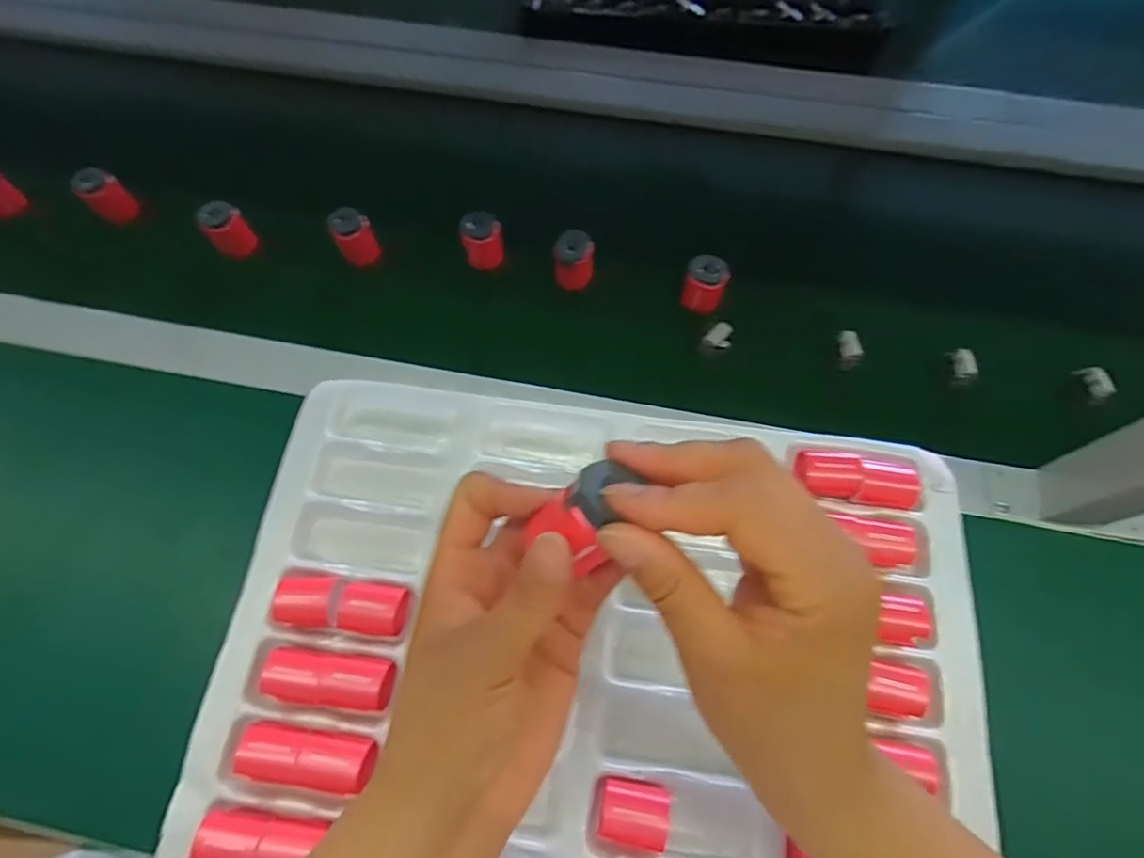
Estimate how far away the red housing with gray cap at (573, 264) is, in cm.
48.9
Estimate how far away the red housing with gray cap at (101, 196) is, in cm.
52.8
